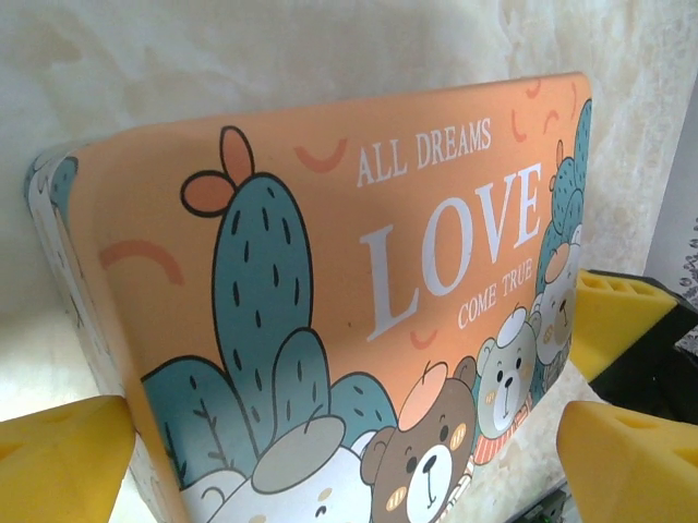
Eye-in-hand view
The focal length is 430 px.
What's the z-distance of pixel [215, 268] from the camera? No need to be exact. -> 67 millimetres
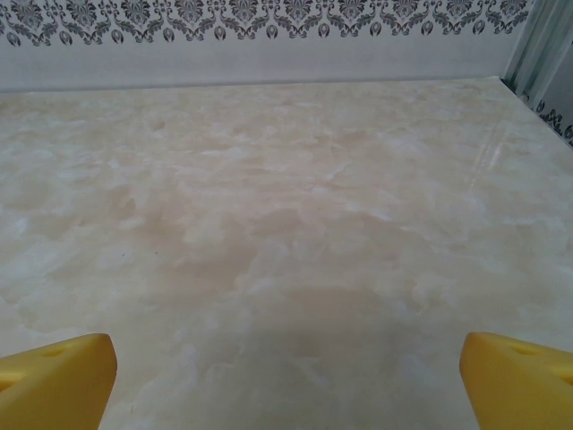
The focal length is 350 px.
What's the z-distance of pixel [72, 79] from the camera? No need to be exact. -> 429 millimetres
